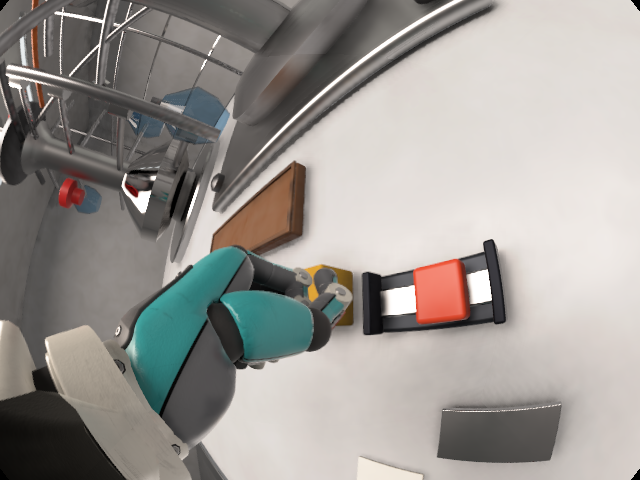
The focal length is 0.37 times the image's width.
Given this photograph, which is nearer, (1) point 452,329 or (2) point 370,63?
(1) point 452,329

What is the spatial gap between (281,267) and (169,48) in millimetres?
4279

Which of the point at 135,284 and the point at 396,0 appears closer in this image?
the point at 396,0

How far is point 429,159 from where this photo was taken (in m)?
0.20

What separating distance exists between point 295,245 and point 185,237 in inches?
39.91

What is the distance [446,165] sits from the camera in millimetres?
181

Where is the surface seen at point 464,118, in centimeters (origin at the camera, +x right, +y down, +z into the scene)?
(13.5, -11.3, 17.2)

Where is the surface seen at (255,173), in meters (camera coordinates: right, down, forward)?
(-0.152, -0.156, 0.528)

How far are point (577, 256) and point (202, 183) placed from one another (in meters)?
1.27

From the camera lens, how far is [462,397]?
0.399ft

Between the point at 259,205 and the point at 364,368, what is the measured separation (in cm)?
32.3

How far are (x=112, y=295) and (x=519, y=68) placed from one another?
508.3 cm

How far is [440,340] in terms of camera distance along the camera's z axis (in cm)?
15.1

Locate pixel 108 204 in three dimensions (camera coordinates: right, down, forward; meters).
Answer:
(-4.184, -0.702, 3.331)

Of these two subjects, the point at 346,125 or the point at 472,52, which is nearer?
the point at 472,52

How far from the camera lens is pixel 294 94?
1.354 ft

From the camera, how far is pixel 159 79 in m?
2.72

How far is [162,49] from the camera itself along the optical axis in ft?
7.25

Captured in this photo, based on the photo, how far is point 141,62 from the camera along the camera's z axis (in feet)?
7.52

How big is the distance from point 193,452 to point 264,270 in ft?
19.01

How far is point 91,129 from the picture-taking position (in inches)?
36.21

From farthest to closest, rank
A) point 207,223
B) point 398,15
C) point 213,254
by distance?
point 207,223
point 398,15
point 213,254

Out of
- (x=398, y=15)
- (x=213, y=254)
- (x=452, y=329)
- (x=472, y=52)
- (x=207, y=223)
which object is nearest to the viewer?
(x=213, y=254)
